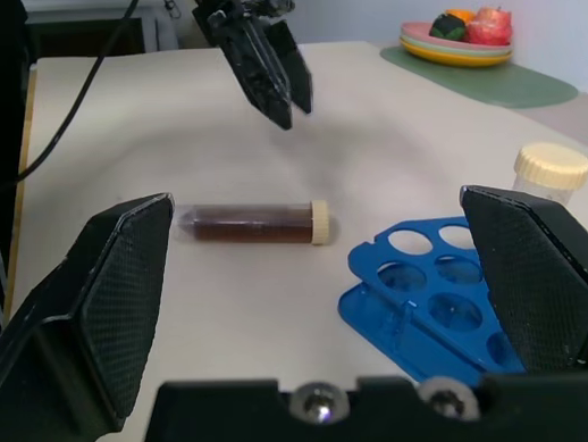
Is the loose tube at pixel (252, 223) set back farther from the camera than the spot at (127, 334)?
Yes.
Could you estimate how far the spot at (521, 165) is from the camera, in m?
0.241 m.
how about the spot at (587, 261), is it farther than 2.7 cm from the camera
Yes.
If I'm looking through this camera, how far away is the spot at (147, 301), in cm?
8.4 cm.
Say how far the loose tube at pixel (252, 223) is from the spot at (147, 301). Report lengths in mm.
235 mm.
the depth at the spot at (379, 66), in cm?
74.2 cm.
